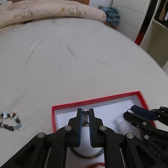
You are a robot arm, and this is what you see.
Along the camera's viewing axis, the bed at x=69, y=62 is 0.280 m out.
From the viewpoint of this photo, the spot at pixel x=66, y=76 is 0.240 m away.
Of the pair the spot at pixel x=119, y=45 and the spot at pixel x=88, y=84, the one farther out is the spot at pixel x=119, y=45.
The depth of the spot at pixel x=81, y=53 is 0.325 m.
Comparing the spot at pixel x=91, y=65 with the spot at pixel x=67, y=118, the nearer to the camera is the spot at pixel x=67, y=118.
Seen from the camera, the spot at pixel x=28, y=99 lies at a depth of 0.181 m.
